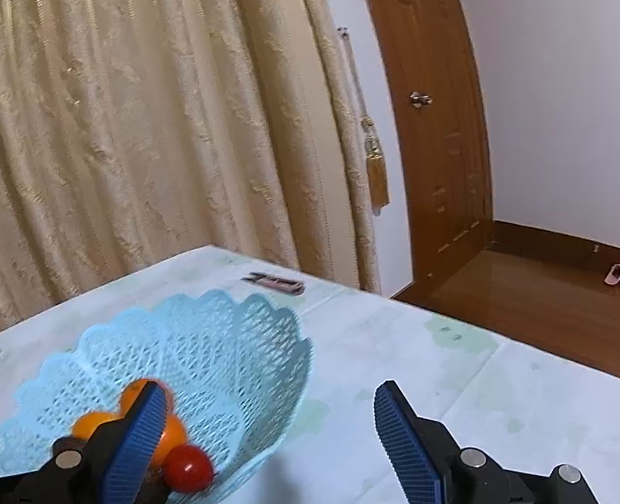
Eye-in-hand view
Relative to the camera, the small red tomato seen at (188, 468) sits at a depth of 150 mm.
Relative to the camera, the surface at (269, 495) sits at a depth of 157 mm.
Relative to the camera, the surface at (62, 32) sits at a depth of 485 mm.
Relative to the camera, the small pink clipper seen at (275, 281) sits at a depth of 418 mm.
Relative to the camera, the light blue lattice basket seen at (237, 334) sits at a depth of 264 mm.
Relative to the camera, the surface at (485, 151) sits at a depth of 2008 mm.
